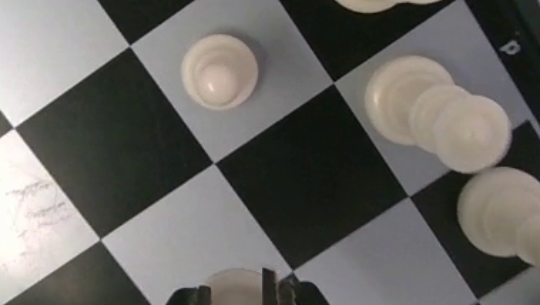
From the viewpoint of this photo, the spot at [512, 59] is 135mm away.
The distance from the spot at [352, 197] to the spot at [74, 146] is 63mm.
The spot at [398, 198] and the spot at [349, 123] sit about 21mm from each other.
